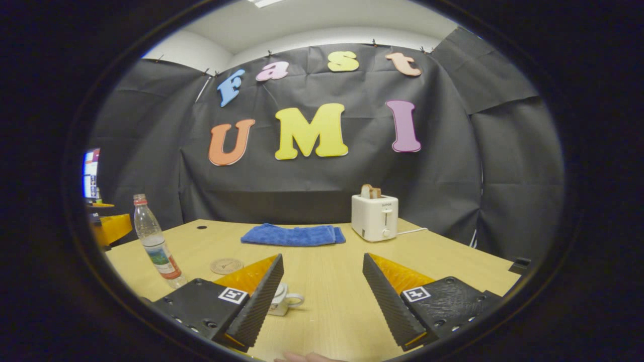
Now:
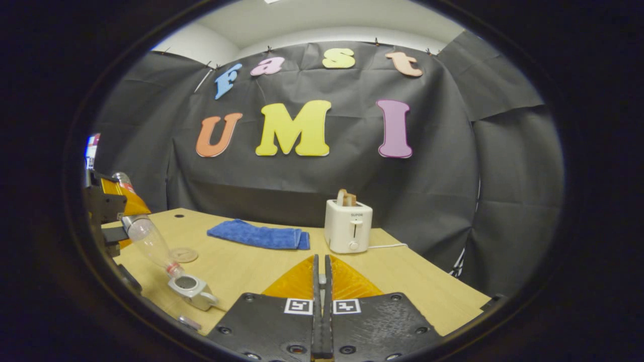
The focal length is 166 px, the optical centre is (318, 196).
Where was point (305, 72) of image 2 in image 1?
[313, 76]
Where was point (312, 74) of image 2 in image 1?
[320, 77]
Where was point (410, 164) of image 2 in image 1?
[419, 157]
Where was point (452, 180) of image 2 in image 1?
[457, 169]
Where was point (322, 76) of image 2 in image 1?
[330, 80]
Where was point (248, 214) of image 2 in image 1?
[273, 218]
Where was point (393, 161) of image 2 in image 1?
[405, 155]
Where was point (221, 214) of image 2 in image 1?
[244, 221]
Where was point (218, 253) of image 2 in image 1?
[262, 257]
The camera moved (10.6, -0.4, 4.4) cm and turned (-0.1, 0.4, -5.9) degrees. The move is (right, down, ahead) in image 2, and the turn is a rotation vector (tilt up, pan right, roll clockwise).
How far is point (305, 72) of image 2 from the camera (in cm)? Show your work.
In image 1: (313, 76)
Lens distortion: too large to triangulate
Depth ≈ 64.8 cm
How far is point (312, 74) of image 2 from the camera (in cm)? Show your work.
In image 1: (320, 77)
Lens distortion: too large to triangulate
Depth ≈ 64.3 cm
